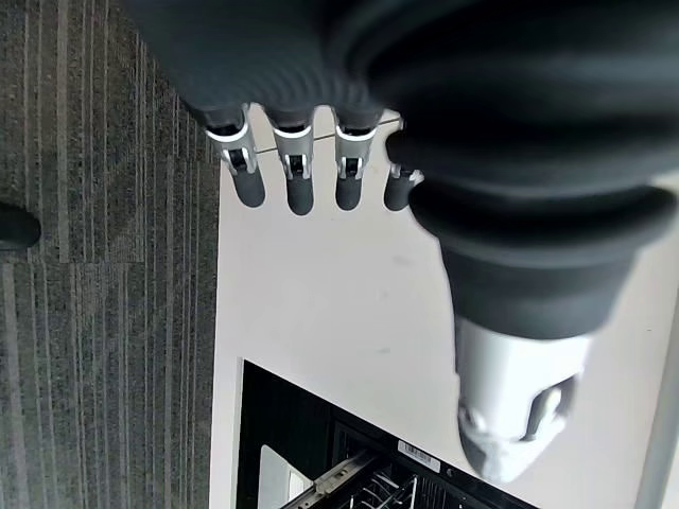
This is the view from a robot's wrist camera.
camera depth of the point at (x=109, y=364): 23.4 in
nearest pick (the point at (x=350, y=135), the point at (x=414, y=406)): the point at (x=350, y=135)
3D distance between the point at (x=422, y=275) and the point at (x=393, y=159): 13.3 in
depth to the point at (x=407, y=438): 15.9 in
